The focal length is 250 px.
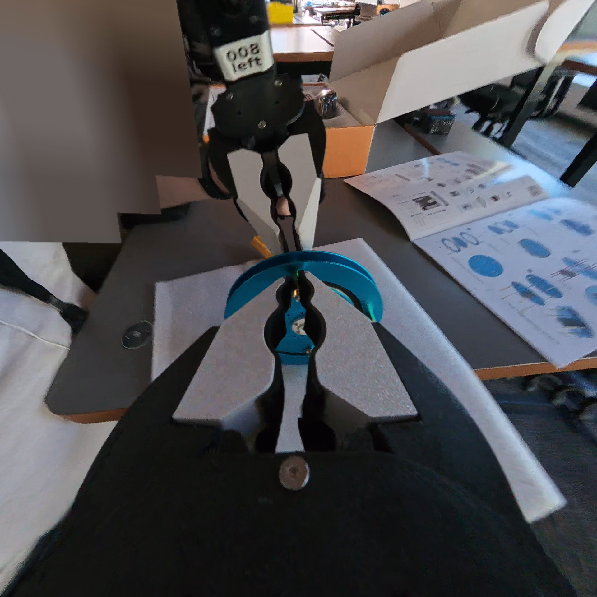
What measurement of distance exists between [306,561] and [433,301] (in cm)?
29.8

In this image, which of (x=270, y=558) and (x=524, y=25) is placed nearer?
(x=270, y=558)

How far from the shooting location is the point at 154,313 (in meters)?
0.284

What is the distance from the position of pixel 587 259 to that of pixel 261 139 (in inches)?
16.54

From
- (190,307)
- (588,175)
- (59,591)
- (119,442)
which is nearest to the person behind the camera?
(59,591)

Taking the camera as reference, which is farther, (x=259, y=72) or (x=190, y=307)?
(x=190, y=307)

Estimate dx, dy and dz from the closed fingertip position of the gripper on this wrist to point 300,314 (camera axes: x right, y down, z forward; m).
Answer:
(0.003, 0.025, 0.027)

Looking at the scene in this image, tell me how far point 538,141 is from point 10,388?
3.771m

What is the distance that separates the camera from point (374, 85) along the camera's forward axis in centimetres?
52.6

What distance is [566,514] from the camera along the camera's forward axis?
0.704 meters

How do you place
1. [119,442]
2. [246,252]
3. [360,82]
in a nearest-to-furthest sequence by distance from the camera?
[119,442] < [246,252] < [360,82]

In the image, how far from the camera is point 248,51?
0.576ft

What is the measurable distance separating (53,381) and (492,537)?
329 mm

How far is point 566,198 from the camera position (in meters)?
0.426

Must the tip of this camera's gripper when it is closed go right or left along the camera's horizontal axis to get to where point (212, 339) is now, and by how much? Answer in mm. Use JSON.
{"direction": "left", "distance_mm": 29}

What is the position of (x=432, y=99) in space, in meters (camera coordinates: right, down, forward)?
(0.225, -0.336, 0.422)

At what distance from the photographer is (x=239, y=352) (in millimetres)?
84

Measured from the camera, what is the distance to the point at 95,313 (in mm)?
286

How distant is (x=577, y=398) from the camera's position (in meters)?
0.907

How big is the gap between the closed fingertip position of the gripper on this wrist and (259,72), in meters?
0.171

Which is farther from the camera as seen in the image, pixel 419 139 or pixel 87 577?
pixel 419 139

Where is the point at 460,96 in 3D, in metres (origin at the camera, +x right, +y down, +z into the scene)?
(1.280, -1.589, 1.973)

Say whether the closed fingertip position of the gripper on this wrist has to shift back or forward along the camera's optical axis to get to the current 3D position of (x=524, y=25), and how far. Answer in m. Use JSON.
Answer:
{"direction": "forward", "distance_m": 0.214}

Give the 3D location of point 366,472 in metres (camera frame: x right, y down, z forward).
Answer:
(0.014, 0.035, 0.050)

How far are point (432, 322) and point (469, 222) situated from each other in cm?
21.9

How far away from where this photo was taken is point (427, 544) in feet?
0.135

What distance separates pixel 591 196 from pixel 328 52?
2.057 metres
